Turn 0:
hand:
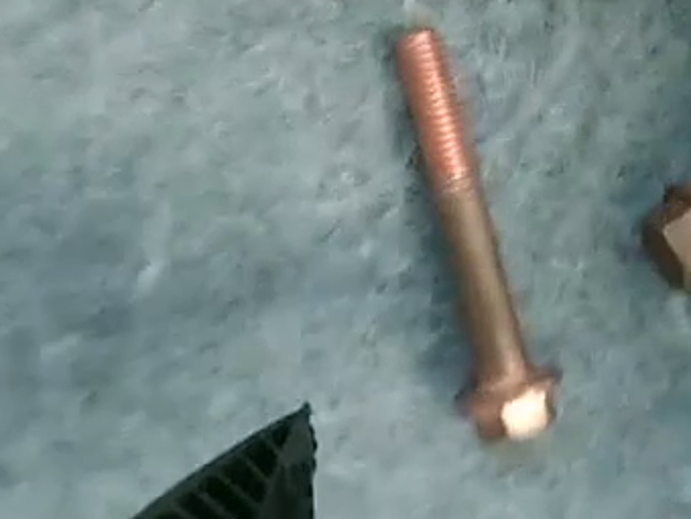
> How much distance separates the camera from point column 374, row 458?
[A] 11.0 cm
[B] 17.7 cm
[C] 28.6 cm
[B] 17.7 cm
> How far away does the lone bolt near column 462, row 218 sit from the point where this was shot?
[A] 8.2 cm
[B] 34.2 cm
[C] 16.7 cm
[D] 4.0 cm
[C] 16.7 cm
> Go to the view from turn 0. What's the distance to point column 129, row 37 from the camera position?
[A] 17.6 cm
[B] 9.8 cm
[A] 17.6 cm
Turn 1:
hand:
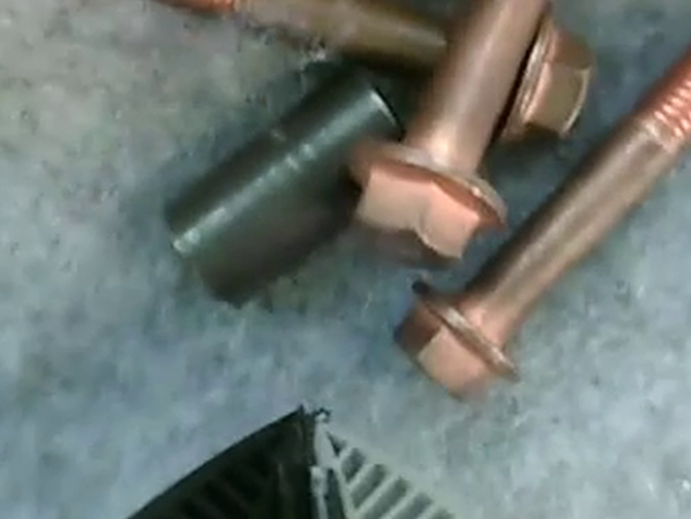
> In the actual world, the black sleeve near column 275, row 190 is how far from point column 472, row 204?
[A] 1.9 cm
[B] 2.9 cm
[B] 2.9 cm
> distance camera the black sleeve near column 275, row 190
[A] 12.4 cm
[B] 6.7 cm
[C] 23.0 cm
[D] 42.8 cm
[A] 12.4 cm
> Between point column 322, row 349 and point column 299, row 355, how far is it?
0.4 cm
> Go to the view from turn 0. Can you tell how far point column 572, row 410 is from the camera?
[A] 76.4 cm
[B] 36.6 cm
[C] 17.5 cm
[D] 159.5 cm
[C] 17.5 cm
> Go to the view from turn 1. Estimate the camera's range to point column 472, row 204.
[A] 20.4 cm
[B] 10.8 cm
[B] 10.8 cm
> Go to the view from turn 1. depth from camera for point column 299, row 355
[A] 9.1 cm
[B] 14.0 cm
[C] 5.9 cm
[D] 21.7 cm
[B] 14.0 cm
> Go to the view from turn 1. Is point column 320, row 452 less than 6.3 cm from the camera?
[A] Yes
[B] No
[B] No
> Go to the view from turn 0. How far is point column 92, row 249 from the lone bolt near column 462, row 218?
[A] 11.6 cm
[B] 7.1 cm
[B] 7.1 cm
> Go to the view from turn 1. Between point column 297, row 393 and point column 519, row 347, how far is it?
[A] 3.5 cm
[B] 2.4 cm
[A] 3.5 cm
